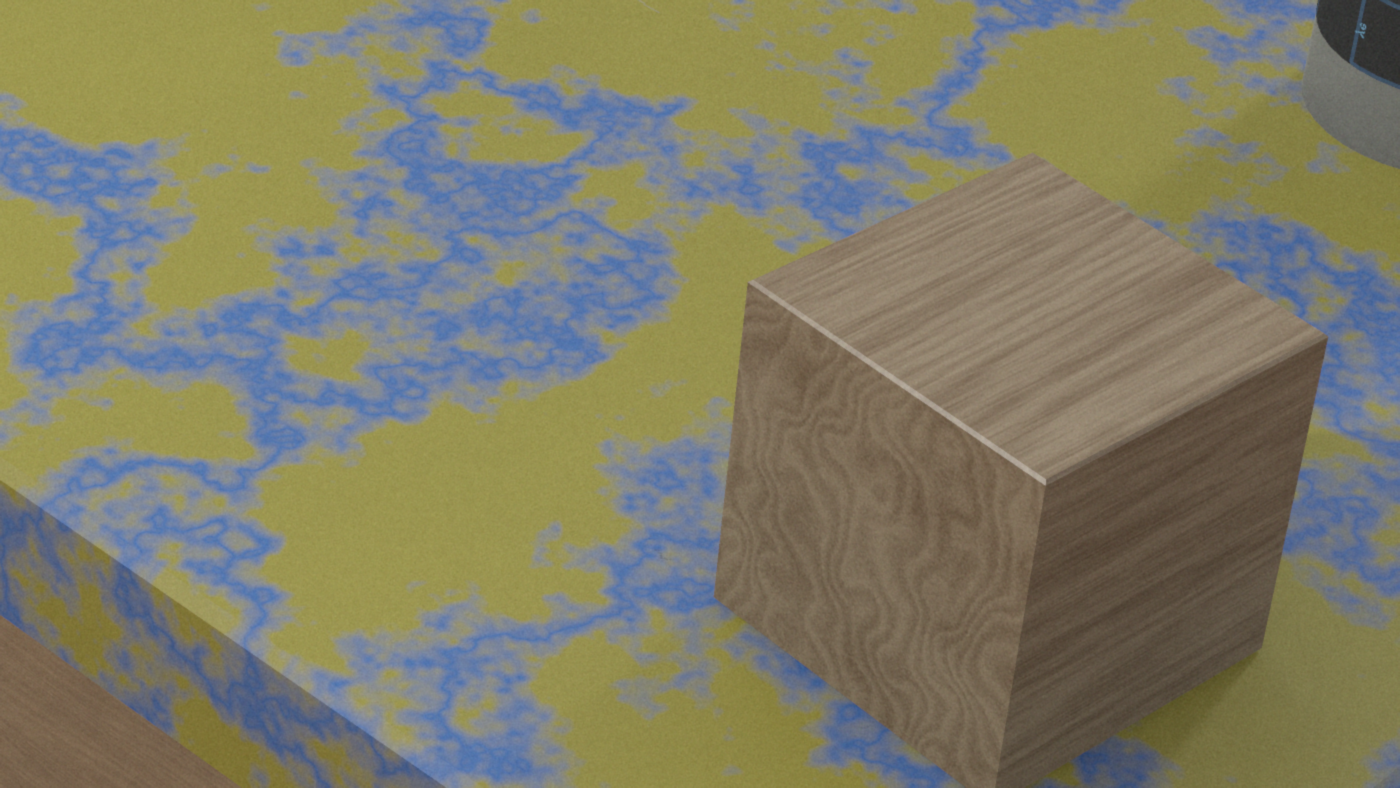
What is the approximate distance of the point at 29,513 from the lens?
1.911 ft

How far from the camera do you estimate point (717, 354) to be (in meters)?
0.621

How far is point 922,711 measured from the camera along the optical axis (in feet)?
1.786

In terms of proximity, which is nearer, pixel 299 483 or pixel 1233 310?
pixel 1233 310

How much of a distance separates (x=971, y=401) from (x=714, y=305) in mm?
117

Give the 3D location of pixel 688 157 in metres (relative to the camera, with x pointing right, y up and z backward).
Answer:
(-0.002, 0.039, -0.666)

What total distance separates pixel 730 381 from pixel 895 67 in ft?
0.331

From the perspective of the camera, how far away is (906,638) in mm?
541

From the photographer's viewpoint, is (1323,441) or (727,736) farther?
(1323,441)

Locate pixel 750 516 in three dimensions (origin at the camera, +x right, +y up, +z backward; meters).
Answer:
(0.007, -0.017, -0.558)

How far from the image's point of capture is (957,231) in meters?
0.553

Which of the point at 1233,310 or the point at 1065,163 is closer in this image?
the point at 1233,310

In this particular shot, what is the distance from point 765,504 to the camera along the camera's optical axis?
0.555 meters

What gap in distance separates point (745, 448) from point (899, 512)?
0.030 meters

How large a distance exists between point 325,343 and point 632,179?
7.0cm

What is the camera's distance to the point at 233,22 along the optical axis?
2.260ft

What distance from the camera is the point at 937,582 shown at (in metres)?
0.532
